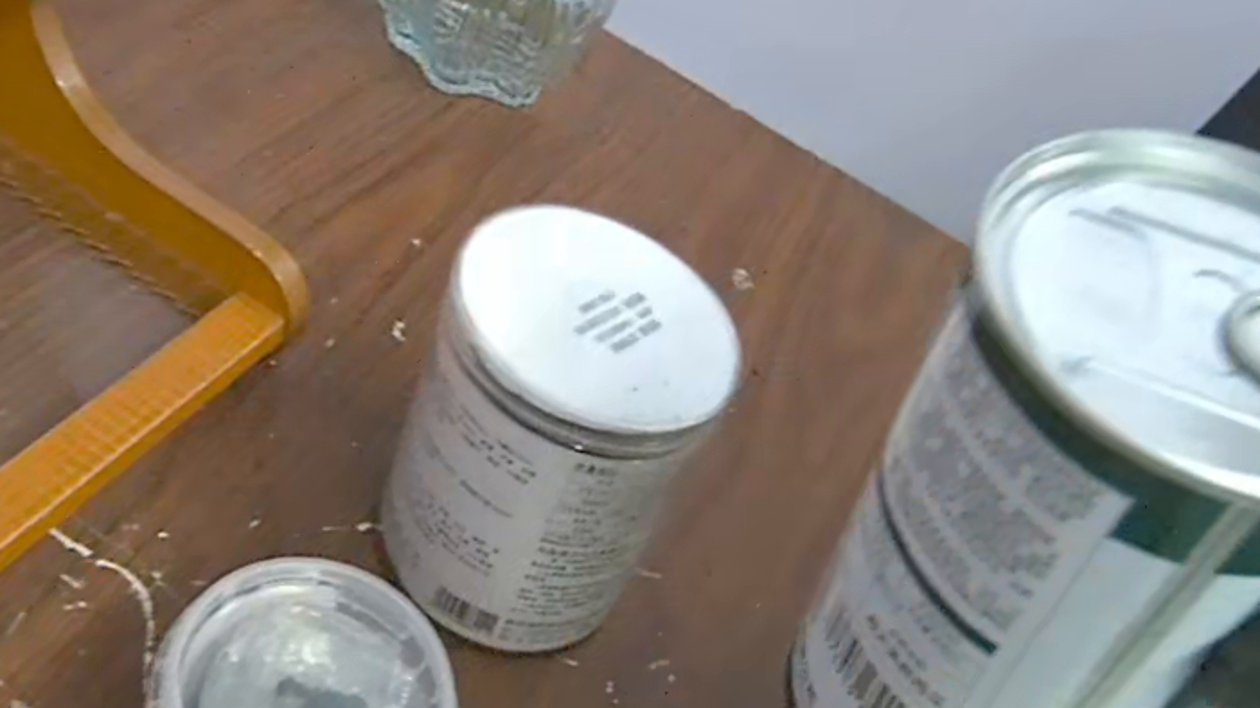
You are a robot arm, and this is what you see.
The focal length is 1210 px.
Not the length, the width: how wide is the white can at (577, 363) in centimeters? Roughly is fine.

7 cm

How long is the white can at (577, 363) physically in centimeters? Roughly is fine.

12 cm

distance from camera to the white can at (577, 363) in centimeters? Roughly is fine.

32 cm

